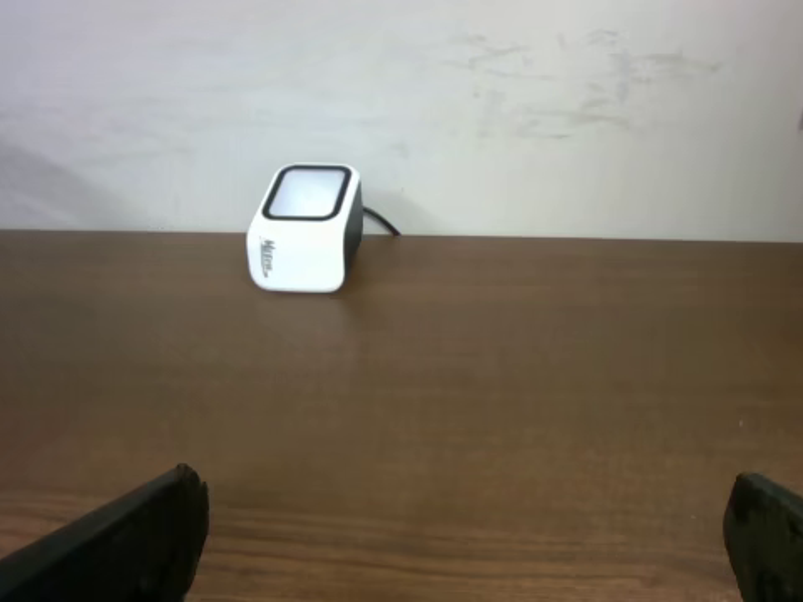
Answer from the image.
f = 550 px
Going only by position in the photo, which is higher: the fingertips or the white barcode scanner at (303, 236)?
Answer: the white barcode scanner at (303, 236)
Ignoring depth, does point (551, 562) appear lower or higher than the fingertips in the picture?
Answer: lower
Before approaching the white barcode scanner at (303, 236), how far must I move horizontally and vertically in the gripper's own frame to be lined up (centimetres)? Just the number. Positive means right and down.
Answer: (-15, 8)
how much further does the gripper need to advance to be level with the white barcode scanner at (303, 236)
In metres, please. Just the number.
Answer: 0.39
